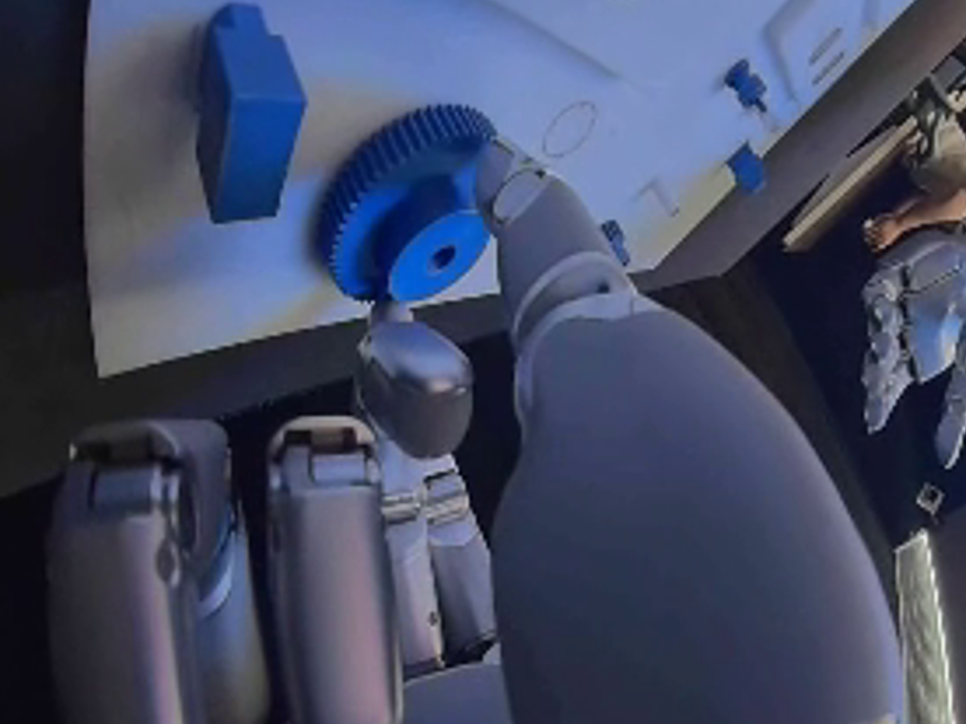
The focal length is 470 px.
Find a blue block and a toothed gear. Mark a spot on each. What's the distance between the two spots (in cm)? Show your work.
Blue block: at (246, 110), depth ≈ 5.7 cm
Toothed gear: at (407, 215), depth ≈ 12.1 cm
Gap across the image ≈ 1.0 cm
Depth gap = 12.1 - 5.7 = 6.4 cm
Straight-line distance = √(gap across the image² + depth gap²) = √(1.0² + 6.4²) = 6.5 cm
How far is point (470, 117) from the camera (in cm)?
12.0
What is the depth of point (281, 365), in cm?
17.9
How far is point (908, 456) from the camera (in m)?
2.06
